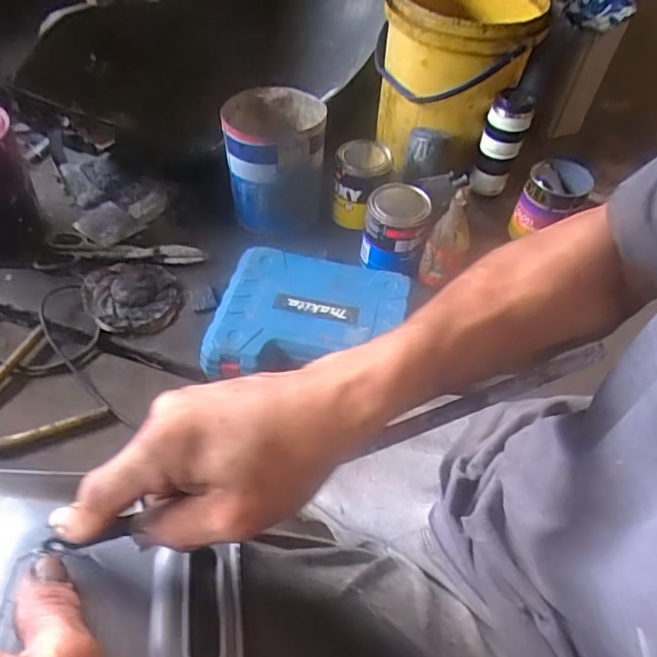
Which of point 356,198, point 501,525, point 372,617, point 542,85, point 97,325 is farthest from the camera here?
point 542,85

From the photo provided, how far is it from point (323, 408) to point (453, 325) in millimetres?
86

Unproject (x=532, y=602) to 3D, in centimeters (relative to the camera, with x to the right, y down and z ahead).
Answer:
(12.1, 16.2, 32.1)

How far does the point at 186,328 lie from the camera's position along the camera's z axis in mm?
827

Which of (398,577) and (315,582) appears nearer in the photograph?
(315,582)

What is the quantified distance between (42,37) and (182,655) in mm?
1128

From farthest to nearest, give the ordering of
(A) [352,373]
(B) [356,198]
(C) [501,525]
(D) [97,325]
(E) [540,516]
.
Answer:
(B) [356,198], (D) [97,325], (C) [501,525], (E) [540,516], (A) [352,373]

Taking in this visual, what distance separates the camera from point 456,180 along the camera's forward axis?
37.79 inches

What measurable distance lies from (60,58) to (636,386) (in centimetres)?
118.0

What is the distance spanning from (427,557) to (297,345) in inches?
15.61

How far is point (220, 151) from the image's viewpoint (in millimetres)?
986

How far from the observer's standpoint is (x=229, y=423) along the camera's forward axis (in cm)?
21.6

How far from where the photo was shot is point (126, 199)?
99.5cm

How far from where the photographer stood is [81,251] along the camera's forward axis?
89.8cm

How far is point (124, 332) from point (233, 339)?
196 mm

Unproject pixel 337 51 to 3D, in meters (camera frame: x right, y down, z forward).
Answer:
(0.016, -0.546, 1.100)

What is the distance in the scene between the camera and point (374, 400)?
0.785 feet

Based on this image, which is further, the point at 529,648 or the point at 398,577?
the point at 398,577

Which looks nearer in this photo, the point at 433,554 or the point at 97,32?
the point at 433,554

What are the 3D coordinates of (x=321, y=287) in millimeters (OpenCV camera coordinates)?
(-12, -60, 803)

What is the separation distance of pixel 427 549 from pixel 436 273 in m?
0.561

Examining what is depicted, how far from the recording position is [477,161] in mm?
1032

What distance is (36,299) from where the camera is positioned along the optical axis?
2.785 feet
